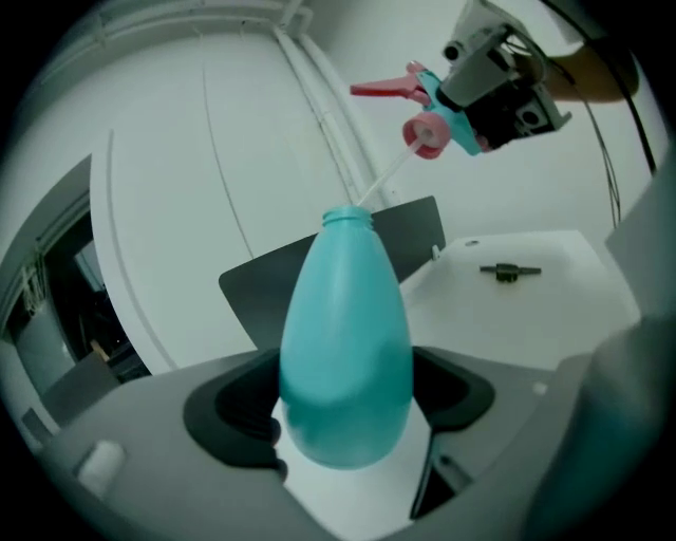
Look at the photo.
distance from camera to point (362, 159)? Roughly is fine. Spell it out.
seventy-seven centimetres
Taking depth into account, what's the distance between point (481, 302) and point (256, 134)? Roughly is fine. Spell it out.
ninety-five centimetres
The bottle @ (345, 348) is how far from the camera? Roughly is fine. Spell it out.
seven centimetres
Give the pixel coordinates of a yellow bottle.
yellow bottle not visible
